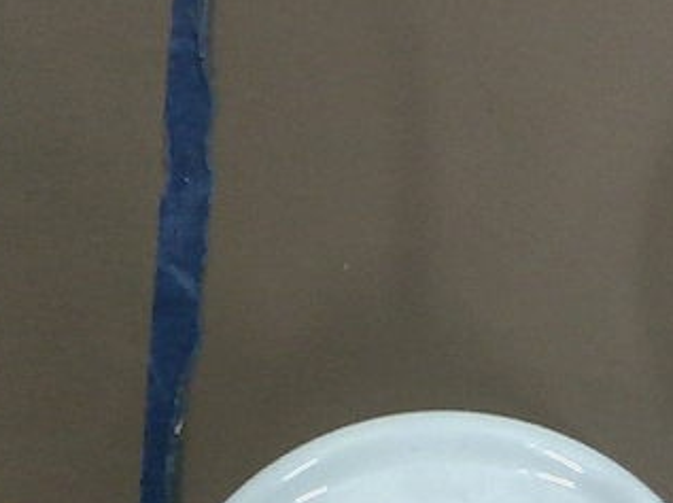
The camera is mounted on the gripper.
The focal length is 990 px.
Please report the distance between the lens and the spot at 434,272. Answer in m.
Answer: 0.185m
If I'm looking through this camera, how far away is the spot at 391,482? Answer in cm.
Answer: 16.9cm
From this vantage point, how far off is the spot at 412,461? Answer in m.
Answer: 0.169m
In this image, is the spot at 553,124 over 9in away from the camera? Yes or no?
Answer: No
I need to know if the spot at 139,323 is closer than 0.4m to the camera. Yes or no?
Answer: Yes
